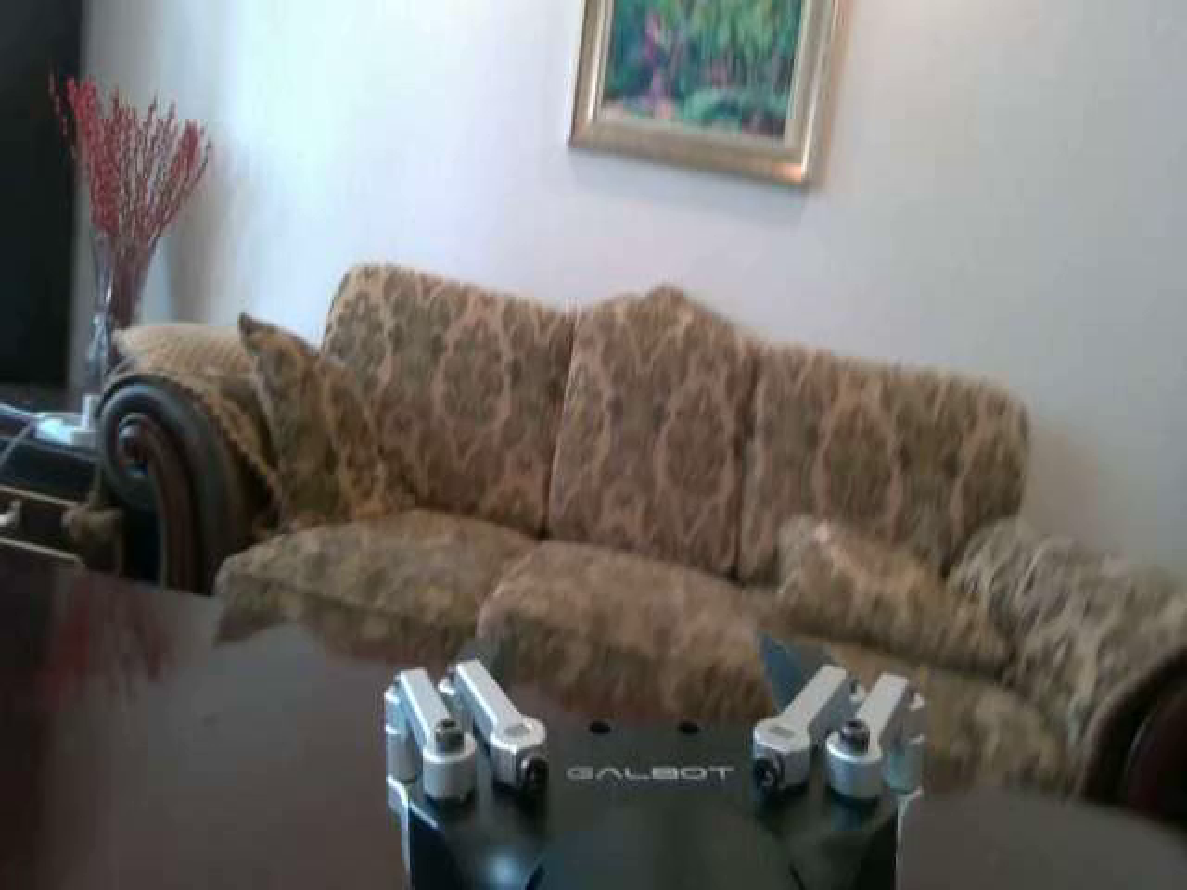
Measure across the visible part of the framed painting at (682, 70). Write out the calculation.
Real size ~ 80.7 cm
Edges: (582, 55), (823, 93)
Apparent size = sqrt((823 - 582)**2 + (93 - 55)**2) = 244 px
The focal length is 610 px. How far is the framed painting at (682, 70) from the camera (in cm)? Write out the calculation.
Depth = focal length * real size / apparent size = 610 * 80.7 / 244 = 201.8 cm
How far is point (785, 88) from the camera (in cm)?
198.2
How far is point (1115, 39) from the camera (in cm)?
185.5
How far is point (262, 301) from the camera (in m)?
2.21
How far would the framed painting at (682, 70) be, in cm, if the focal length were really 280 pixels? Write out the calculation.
Depth = focal length * real size / apparent size = 280 * 80.7 / 244 = 92.6 cm
